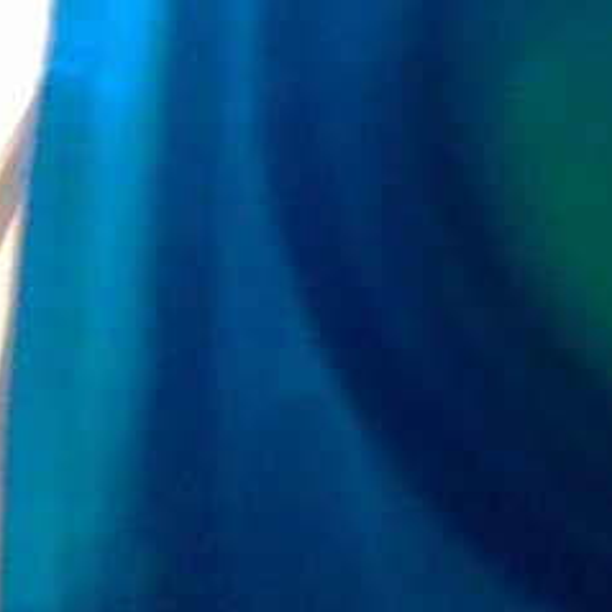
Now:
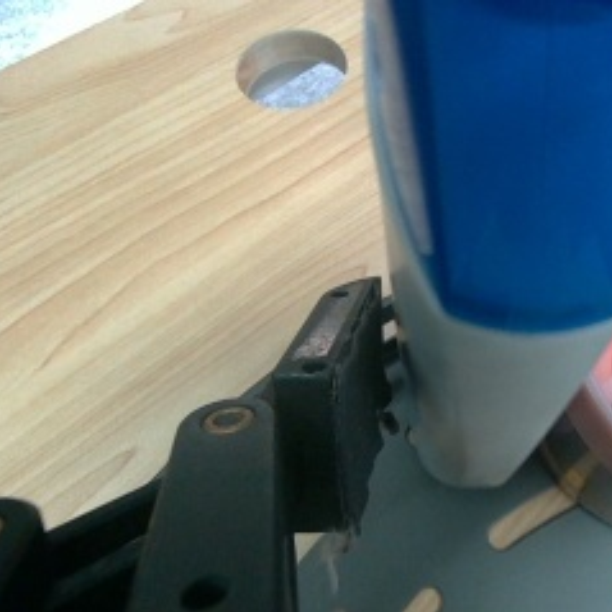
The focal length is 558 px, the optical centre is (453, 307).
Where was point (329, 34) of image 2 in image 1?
out of view
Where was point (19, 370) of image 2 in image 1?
out of view
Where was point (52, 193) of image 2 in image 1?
out of view
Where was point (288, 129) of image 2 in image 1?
out of view
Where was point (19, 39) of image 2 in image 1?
out of view
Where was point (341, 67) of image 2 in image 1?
out of view
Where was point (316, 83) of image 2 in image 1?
out of view
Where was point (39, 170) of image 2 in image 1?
out of view
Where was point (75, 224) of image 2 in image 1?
out of view
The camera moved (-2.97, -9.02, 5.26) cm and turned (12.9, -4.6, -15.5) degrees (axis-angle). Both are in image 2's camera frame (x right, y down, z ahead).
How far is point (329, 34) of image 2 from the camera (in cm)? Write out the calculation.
In image 1: out of view, so can't triangulate
Depth by eye ≈ 26.5 cm
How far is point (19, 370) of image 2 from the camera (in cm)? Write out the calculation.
In image 1: out of view, so can't triangulate
Depth by eye ≈ 18.9 cm
